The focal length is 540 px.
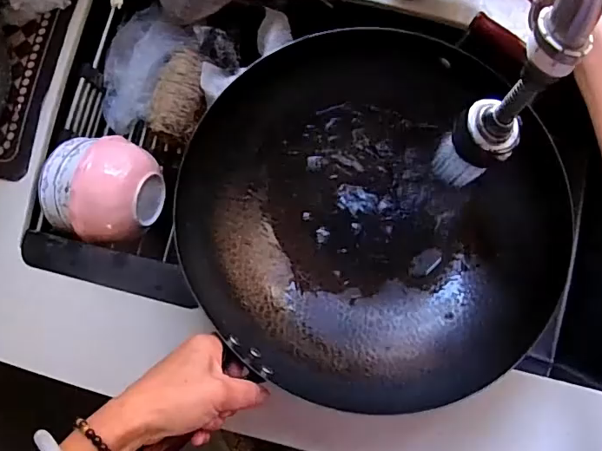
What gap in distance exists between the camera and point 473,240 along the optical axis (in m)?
0.51

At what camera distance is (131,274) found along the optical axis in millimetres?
529

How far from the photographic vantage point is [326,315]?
511mm

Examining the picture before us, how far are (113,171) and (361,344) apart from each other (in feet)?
0.99

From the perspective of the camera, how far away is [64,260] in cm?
52.0

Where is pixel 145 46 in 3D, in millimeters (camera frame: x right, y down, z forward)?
(-178, -221, 600)

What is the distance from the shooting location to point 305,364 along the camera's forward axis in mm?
465

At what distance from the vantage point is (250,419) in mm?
512

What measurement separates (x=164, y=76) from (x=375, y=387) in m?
0.41

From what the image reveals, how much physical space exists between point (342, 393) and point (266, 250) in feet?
0.54

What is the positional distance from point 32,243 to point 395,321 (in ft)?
1.29

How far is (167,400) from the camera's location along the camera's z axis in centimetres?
35.0

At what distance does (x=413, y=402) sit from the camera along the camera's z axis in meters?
0.43

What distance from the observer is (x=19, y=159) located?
0.55 meters

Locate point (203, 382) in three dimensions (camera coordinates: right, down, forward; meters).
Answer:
(-0.070, 0.113, 0.369)

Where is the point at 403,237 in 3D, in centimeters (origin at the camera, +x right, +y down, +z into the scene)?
(10.4, 1.0, 53.4)
